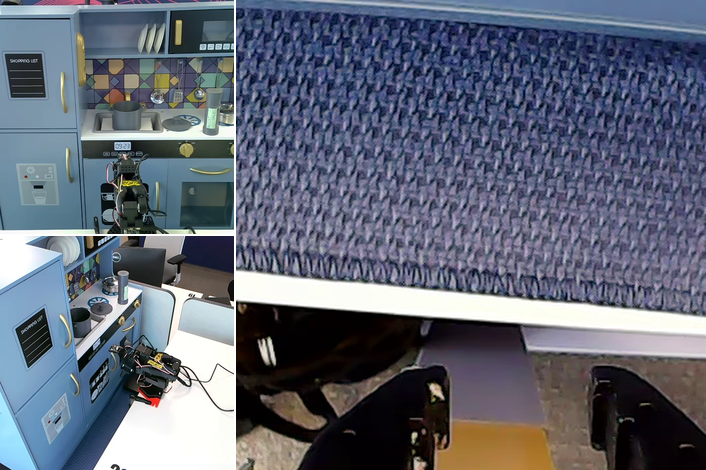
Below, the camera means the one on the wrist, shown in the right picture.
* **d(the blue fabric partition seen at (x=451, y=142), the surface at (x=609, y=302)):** 7.3cm.
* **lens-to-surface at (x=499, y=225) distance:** 28.0cm.
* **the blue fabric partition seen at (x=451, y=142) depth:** 27.7cm.
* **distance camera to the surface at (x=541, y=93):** 27.4cm.
